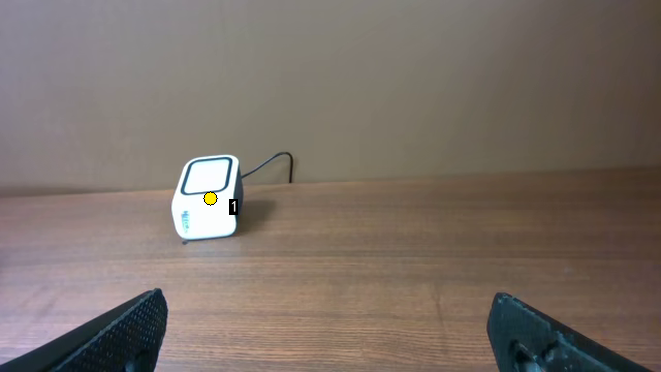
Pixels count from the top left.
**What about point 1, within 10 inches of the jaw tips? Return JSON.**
{"estimate": false}

